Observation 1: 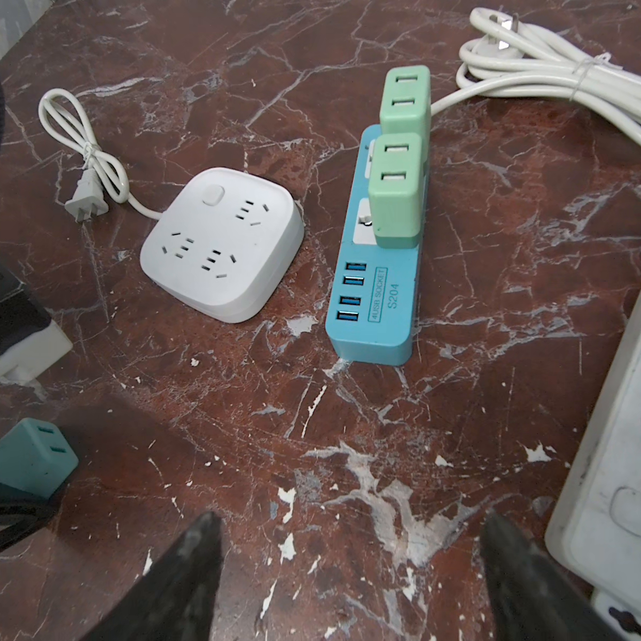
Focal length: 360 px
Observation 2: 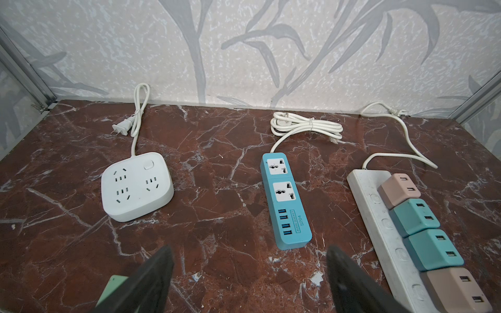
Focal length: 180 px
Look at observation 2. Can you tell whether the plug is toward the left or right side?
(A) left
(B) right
(B) right
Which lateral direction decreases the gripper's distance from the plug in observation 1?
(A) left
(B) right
(A) left
